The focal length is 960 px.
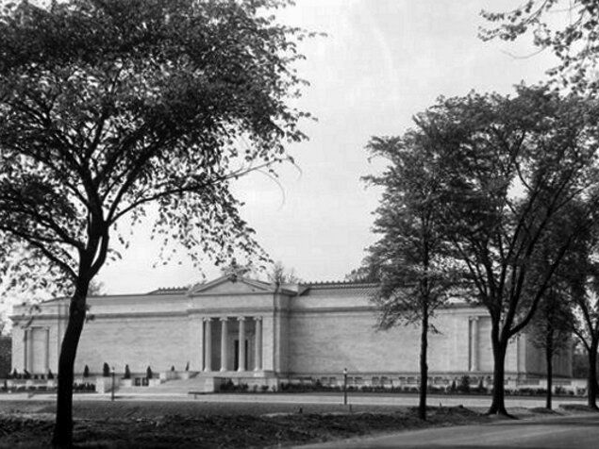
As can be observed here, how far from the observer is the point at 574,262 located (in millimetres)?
48228

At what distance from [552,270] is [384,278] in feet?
36.6

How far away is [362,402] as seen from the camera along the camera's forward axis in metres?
62.5

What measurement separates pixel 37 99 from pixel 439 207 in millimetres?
20497

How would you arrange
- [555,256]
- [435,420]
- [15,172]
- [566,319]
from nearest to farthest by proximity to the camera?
[15,172]
[435,420]
[555,256]
[566,319]

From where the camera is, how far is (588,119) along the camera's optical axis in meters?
19.3

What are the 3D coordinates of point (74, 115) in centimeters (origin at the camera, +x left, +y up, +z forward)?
(501, 242, 2132)

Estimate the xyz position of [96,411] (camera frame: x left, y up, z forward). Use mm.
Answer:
(12006, -11084, 56757)

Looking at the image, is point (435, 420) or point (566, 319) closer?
point (435, 420)

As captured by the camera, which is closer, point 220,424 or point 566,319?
point 220,424

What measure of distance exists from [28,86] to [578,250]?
33.5 metres

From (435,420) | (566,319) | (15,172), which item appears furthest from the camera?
(566,319)

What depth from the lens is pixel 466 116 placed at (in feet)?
133

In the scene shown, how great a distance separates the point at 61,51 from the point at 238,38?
166 inches

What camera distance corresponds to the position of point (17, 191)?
22608 millimetres

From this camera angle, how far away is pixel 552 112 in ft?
133

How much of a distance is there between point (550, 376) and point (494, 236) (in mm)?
16896

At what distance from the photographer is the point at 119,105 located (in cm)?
2211

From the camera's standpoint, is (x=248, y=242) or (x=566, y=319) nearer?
(x=248, y=242)

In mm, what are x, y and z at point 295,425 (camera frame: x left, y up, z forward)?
(113, -6003, 28625)

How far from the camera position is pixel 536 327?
2274 inches

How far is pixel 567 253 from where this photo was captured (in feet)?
156

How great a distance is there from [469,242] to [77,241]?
22.7 metres
